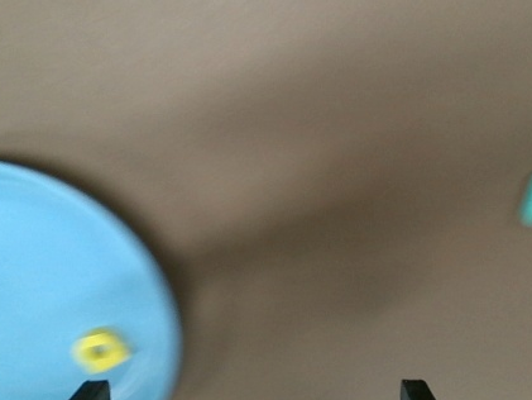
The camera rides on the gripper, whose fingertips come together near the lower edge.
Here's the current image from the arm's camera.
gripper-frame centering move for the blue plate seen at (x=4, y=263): Left 149 mm, up 20 mm.
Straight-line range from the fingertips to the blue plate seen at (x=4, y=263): 186 mm.
